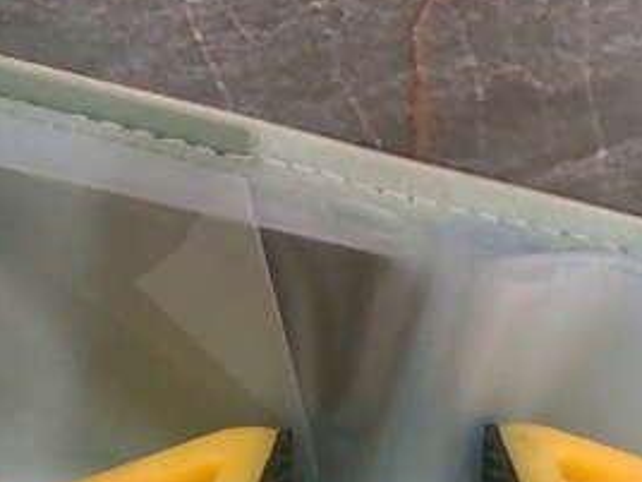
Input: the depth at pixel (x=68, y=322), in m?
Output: 0.095 metres
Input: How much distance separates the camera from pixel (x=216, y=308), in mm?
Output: 93 millimetres
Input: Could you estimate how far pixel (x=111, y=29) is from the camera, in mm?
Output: 88 millimetres
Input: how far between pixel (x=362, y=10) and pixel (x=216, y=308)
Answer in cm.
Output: 3.2 centimetres
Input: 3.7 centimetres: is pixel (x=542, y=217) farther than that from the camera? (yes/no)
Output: yes
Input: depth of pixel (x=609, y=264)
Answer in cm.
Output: 8.9 centimetres
